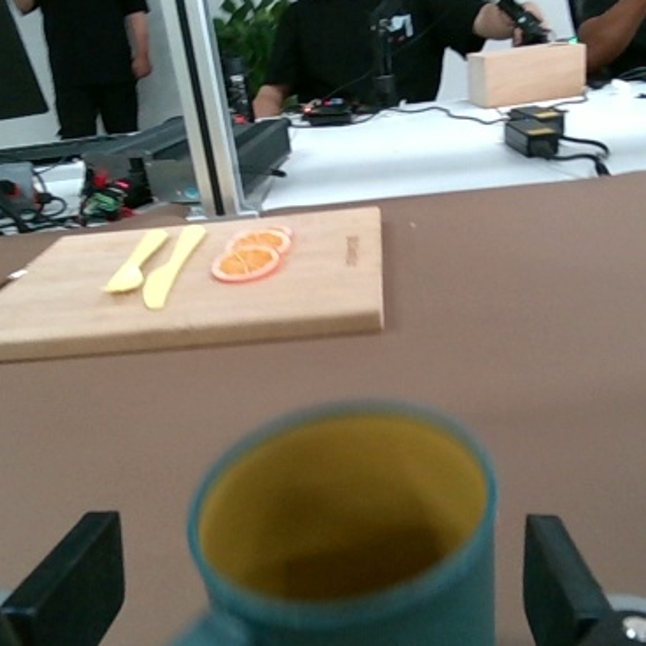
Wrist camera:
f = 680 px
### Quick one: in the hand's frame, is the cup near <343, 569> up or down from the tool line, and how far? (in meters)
The gripper should go 0.024 meters down.

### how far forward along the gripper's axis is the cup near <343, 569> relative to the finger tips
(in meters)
Close to 0.039 meters.

